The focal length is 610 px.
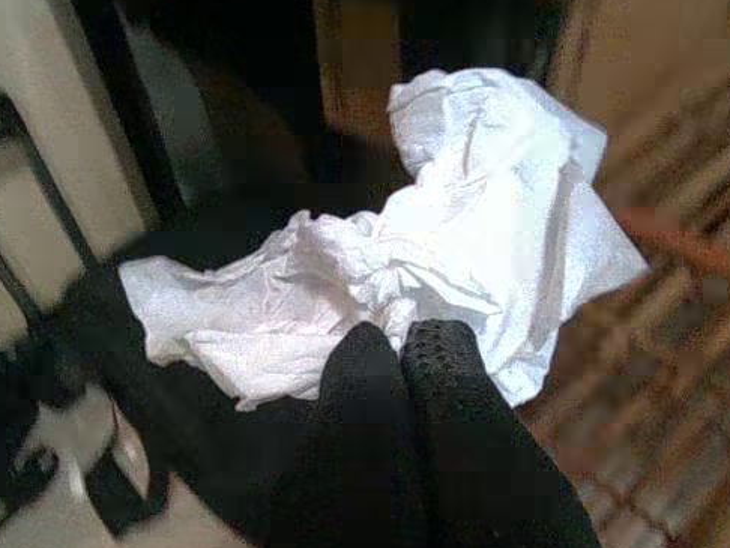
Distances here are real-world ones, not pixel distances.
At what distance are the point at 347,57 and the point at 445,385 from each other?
20.86 inches

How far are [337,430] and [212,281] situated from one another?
8.8cm

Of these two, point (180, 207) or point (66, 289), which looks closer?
point (66, 289)

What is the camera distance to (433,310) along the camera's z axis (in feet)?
0.38

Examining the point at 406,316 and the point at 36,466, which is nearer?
the point at 406,316

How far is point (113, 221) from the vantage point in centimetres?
94.2

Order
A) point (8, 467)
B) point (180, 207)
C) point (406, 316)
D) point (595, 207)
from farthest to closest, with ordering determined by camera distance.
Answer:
1. point (180, 207)
2. point (8, 467)
3. point (595, 207)
4. point (406, 316)

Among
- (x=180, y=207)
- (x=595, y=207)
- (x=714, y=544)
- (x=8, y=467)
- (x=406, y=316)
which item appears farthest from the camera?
(x=180, y=207)

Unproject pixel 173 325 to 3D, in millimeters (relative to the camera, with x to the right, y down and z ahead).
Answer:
(-46, 12, 145)

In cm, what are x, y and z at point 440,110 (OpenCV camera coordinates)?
(1.8, -3.9, 14.8)

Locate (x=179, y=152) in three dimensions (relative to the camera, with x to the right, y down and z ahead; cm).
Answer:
(-29.1, -19.0, 95.6)

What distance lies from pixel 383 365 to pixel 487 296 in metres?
0.05

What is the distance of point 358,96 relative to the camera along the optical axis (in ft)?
1.90

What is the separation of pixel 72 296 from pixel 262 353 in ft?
2.36

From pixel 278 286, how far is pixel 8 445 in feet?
2.60

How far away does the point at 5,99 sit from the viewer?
0.76 metres

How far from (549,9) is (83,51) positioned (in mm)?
627

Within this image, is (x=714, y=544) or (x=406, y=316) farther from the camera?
(x=714, y=544)

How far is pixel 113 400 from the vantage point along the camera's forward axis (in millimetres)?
752

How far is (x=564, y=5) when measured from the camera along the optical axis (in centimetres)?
41.7

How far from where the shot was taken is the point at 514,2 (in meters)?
0.36

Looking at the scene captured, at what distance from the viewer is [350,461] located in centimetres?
6.2

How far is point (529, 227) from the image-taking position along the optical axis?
0.448ft
